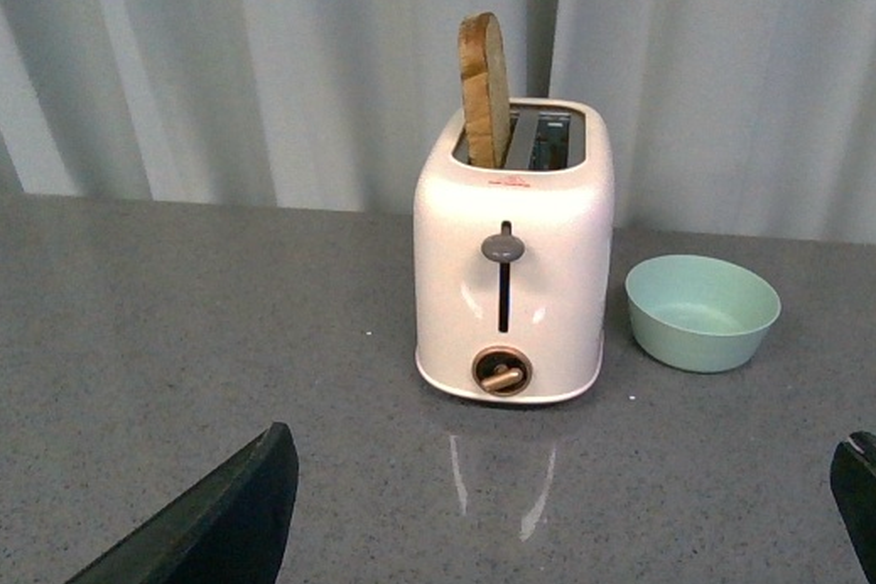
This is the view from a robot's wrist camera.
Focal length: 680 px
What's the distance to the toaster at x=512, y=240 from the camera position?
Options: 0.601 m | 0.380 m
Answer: 0.380 m
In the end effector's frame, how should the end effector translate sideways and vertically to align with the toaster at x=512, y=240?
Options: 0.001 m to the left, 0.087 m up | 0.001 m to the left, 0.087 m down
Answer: 0.001 m to the left, 0.087 m down
